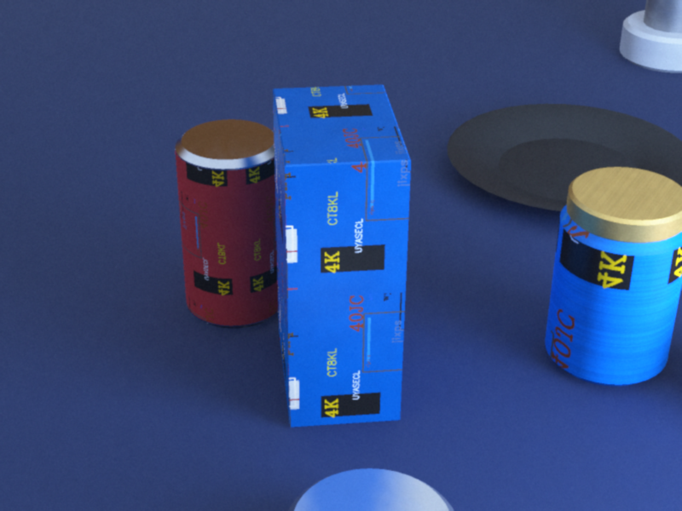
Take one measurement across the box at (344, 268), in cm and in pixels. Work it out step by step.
Physical size ≈ 19.3 cm
Edges: (340, 86), (349, 422)
Size in the image = √((349 − 340)² + (422 − 86)²) = 336 px
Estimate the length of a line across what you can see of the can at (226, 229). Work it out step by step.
Physical size ≈ 13.2 cm
Edges: (224, 120), (229, 327)
Size in the image = √((229 − 224)² + (327 − 120)²) = 207 px
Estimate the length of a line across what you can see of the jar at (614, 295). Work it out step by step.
Physical size ≈ 13.1 cm
Edges: (604, 385), (630, 168)
Size in the image = √((630 − 604)² + (385 − 168)²) = 219 px
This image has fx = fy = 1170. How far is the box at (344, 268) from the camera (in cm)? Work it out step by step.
Depth = focal length × physical size ÷ size in the image = 1170 × 19.3 ÷ 336 = 67.2 cm
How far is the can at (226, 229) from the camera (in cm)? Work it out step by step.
Depth = focal length × physical size ÷ size in the image = 1170 × 13.2 ÷ 207 = 74.6 cm
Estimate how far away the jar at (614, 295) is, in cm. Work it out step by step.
Depth = focal length × physical size ÷ size in the image = 1170 × 13.1 ÷ 219 = 70.0 cm
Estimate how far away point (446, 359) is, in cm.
72.9
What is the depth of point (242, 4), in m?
1.30
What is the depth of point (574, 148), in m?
0.98
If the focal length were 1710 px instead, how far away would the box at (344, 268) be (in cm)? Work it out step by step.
Depth = focal length × physical size ÷ size in the image = 1710 × 19.3 ÷ 336 = 98.2 cm
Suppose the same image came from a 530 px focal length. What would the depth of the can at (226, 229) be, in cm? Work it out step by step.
Depth = focal length × physical size ÷ size in the image = 530 × 13.2 ÷ 207 = 33.8 cm
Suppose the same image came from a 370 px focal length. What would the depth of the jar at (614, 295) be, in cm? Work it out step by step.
Depth = focal length × physical size ÷ size in the image = 370 × 13.1 ÷ 219 = 22.1 cm
